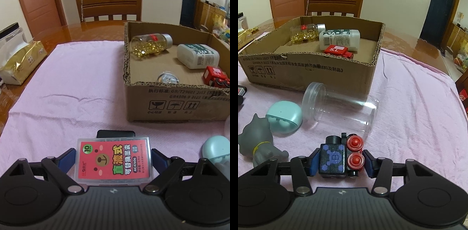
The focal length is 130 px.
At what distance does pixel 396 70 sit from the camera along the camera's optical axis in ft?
0.905

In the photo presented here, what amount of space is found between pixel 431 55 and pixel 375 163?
0.463m

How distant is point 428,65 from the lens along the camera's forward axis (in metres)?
0.308

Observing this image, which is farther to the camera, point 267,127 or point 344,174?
point 267,127

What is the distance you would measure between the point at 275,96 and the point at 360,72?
155 millimetres

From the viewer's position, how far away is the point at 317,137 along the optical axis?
0.173 meters

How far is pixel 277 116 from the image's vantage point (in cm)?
16.0

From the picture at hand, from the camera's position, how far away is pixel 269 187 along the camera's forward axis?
1.91 inches

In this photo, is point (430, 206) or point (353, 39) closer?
point (430, 206)

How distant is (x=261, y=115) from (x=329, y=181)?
153mm

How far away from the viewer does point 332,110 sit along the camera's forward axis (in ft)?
0.582

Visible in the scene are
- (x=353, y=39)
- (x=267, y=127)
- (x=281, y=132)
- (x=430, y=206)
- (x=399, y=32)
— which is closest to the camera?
(x=430, y=206)

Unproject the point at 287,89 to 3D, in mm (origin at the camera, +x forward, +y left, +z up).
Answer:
(212, 116, 46)

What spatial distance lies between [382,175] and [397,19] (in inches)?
83.26

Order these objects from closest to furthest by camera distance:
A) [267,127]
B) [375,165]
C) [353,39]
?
[375,165]
[267,127]
[353,39]

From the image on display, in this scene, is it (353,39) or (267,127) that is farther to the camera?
(353,39)

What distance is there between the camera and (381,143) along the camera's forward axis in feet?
0.581

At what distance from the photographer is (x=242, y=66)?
17.6cm

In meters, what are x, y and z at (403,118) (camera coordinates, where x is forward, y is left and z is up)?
(0.203, -0.083, -0.006)

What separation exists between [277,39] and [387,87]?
0.291 meters

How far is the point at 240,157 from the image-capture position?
0.135m

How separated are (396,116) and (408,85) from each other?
91 millimetres

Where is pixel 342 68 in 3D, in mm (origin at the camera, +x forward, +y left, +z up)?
(153, 12, 56)
